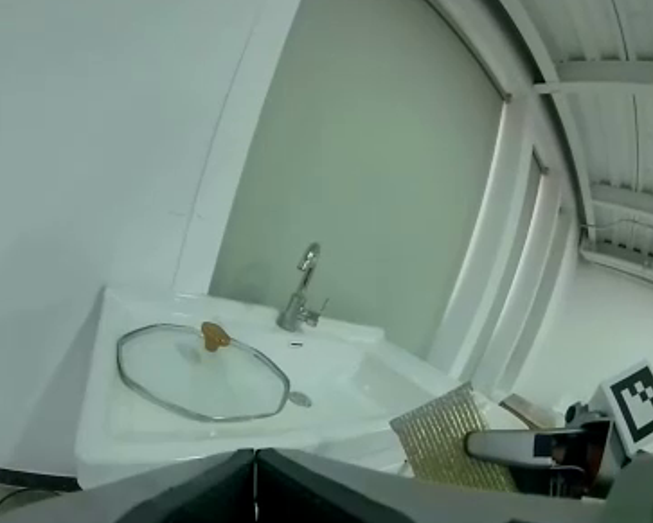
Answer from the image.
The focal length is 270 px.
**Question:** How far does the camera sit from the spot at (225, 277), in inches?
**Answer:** 33.4

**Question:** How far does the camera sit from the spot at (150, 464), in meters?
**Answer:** 0.156

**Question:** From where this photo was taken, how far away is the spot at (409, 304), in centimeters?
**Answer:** 149.1

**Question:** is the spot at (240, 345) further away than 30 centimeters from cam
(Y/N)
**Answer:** Y

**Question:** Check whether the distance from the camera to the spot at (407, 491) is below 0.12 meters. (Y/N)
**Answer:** Y

